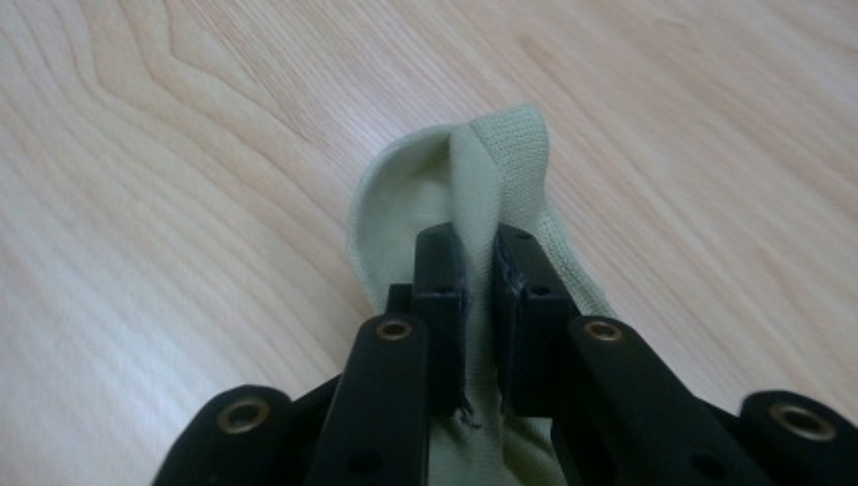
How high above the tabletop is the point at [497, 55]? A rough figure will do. 0.00 meters.
